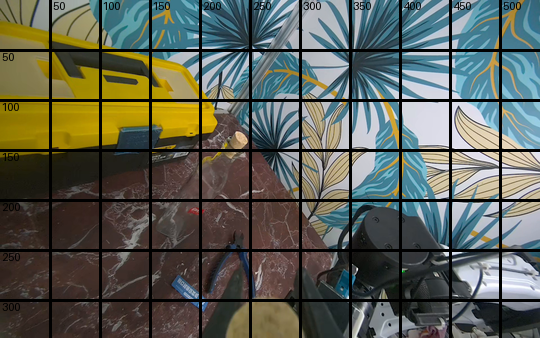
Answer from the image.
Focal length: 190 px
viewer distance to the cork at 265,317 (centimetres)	6.5
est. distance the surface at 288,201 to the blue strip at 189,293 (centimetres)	47.1
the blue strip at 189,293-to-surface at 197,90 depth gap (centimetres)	7.3
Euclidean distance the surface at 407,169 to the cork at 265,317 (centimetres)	70.5
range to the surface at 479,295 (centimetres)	24.6
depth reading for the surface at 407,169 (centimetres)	60.9
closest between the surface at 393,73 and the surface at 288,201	surface at 393,73
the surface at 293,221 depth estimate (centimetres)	71.3
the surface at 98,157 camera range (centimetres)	30.7
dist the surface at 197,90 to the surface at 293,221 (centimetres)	51.7
